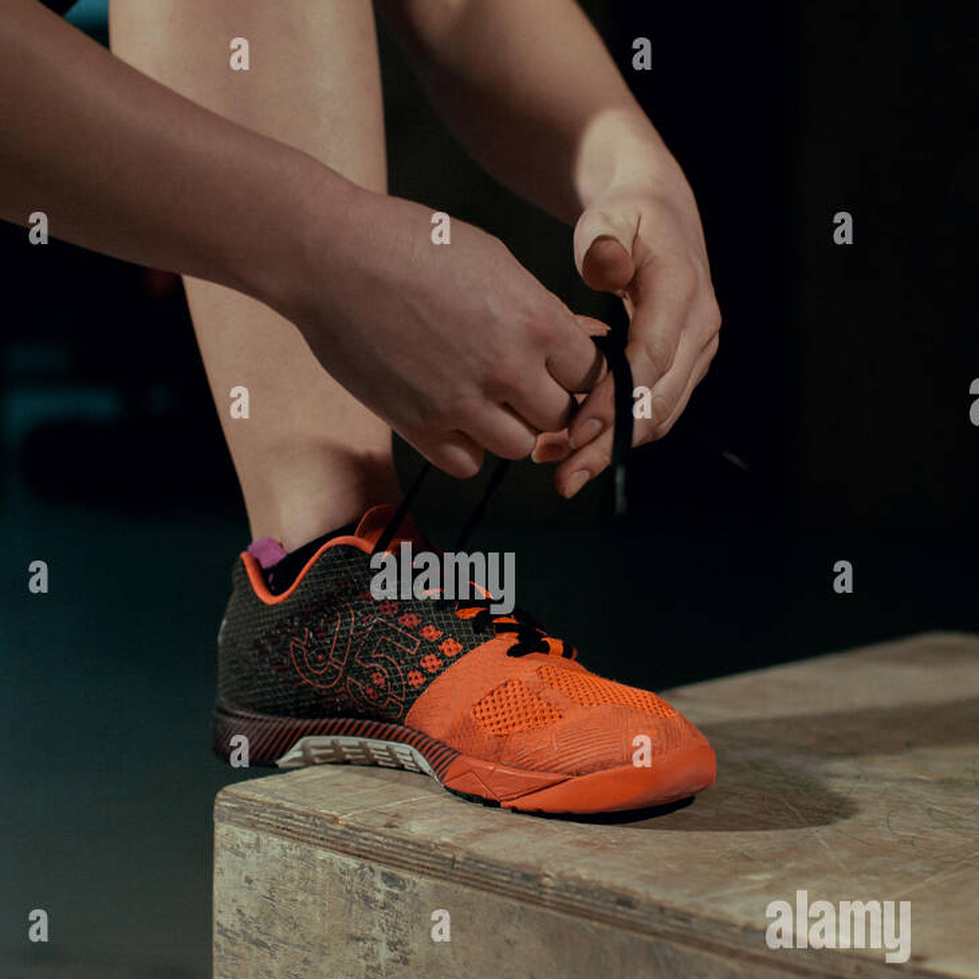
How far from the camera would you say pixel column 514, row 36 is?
121.7 cm.
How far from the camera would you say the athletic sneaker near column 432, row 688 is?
112.4 cm.
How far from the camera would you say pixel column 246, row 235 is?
93.3 cm.
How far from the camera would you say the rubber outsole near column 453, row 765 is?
110.9 cm.
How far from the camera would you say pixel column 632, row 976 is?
98.7 cm.
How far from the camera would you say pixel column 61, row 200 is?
93.1 cm.
